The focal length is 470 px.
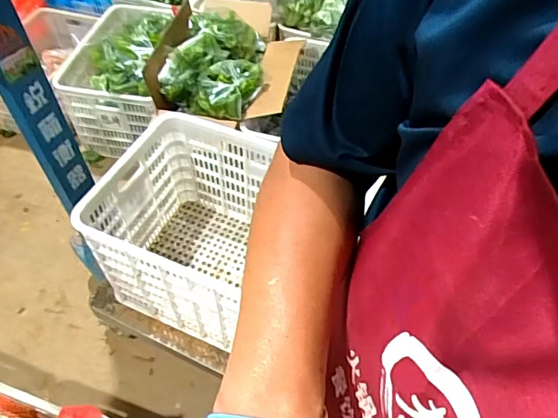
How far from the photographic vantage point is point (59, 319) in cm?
156.8

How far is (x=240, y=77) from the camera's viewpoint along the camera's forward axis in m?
1.58

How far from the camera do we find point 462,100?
0.21 meters

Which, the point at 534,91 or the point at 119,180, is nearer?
the point at 534,91

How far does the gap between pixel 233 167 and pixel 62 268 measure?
80.0 centimetres

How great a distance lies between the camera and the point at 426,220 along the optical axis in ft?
0.79

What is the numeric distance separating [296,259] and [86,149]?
1.86 metres

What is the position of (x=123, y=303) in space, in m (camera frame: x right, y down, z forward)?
(-0.420, 0.255, 1.278)

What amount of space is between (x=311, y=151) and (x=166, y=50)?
4.756 feet

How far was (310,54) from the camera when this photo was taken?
1.86 m

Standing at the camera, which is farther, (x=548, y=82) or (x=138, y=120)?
(x=138, y=120)

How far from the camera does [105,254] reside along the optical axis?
1.08 m

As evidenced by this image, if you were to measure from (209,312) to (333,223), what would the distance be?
2.687ft

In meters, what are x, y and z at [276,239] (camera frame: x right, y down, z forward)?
(-0.002, 0.022, 0.336)

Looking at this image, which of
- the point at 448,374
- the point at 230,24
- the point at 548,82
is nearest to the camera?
the point at 548,82

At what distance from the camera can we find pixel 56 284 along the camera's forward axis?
1.64 meters

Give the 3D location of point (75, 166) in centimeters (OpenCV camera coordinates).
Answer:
(-55.7, -11.6, 129.5)

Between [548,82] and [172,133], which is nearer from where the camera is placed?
[548,82]

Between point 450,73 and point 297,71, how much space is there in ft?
6.01

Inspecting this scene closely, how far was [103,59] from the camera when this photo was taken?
187.0 centimetres

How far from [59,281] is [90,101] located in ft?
2.19

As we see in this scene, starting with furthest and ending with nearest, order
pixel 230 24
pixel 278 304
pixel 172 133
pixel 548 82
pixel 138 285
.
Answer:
pixel 230 24
pixel 172 133
pixel 138 285
pixel 278 304
pixel 548 82

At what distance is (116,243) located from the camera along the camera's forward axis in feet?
3.36
